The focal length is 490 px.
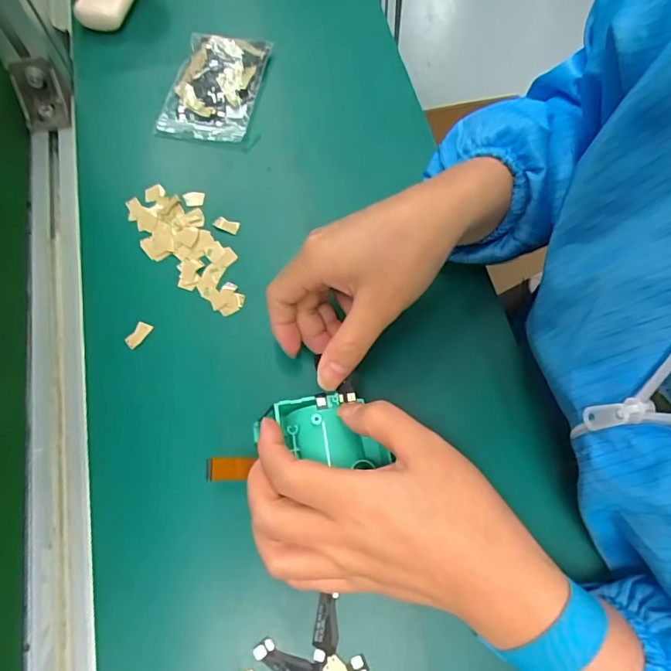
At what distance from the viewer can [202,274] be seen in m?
0.368

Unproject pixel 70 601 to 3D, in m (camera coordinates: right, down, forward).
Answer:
(-0.155, 0.156, 0.287)

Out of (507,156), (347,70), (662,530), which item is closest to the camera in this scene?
(662,530)

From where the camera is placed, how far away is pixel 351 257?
275 millimetres

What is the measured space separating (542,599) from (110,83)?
1.659 ft

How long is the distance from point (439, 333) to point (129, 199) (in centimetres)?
26.9

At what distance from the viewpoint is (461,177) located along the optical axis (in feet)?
0.983

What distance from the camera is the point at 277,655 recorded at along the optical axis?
0.908 ft

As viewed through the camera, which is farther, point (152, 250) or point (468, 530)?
point (152, 250)

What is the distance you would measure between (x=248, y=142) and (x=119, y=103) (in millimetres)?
125

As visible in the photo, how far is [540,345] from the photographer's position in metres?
0.281

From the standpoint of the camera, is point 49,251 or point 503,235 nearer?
point 503,235

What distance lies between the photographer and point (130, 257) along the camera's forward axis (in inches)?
14.78

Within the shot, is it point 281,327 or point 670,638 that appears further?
point 281,327

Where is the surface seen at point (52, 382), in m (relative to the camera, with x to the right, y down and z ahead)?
(-0.194, 0.032, 0.337)

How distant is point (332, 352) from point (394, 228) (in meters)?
0.078

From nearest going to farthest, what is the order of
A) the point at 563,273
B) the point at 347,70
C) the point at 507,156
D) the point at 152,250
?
the point at 563,273 → the point at 507,156 → the point at 152,250 → the point at 347,70

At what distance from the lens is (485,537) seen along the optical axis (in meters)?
0.227

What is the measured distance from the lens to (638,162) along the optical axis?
23.4 cm

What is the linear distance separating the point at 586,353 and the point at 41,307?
14.14 inches

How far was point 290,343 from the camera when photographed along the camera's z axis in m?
0.322

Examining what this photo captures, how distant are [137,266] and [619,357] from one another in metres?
0.323

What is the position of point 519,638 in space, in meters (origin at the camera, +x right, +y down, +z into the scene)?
(0.084, 0.139, 0.225)
